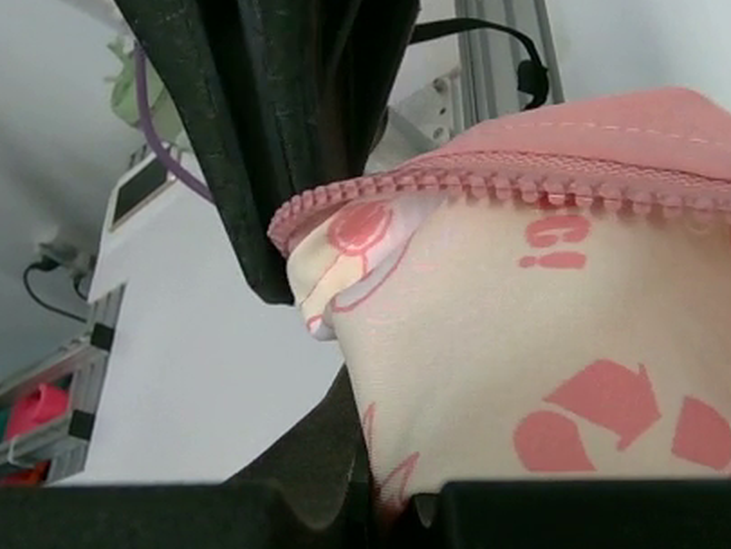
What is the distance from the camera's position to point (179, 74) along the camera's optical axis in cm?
12.3

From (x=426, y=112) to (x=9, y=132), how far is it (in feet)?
2.386

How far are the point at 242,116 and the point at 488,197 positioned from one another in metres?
0.055

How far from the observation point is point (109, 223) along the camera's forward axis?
1004 mm

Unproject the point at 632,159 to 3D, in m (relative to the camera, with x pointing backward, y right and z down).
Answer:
(-0.087, 0.033, -0.014)

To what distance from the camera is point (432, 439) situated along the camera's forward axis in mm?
81

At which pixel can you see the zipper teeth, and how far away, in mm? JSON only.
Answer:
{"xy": [618, 194], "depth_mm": 86}

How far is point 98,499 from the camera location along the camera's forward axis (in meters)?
0.035

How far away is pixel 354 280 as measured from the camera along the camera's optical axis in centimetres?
10.4

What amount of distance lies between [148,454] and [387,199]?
65.0 cm

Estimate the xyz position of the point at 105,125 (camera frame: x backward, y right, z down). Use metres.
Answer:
(-1.043, -0.378, -0.218)

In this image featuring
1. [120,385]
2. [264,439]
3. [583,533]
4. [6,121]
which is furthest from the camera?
[6,121]

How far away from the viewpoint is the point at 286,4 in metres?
0.118

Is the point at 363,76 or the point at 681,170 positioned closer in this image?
the point at 681,170

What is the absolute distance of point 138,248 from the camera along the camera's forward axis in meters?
0.914

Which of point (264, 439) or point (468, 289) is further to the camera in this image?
point (264, 439)

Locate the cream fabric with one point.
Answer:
(618,358)

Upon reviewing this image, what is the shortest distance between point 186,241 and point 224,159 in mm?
723

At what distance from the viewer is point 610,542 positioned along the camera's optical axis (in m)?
0.032
